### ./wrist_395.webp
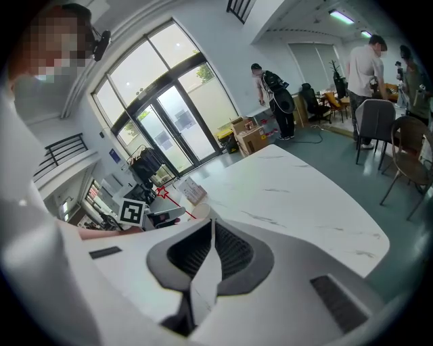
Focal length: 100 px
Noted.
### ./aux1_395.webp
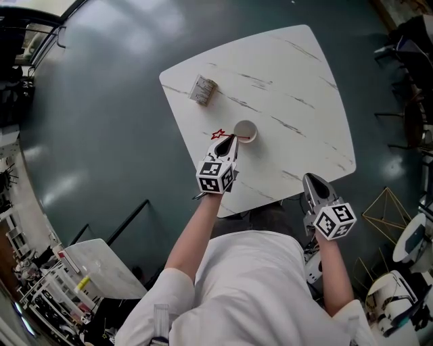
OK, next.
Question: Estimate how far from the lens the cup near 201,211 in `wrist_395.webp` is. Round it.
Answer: 0.3 metres

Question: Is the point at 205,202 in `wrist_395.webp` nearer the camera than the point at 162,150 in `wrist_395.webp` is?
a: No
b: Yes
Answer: b

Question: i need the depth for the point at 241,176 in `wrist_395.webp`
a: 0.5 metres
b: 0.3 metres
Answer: a

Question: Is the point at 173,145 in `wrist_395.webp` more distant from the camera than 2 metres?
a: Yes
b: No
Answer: a

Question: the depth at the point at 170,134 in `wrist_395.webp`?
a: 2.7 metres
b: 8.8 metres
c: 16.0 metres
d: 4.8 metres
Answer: a

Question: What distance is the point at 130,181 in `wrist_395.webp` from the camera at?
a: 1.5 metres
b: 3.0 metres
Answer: b

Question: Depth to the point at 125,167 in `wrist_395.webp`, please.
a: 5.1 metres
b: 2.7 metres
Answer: b

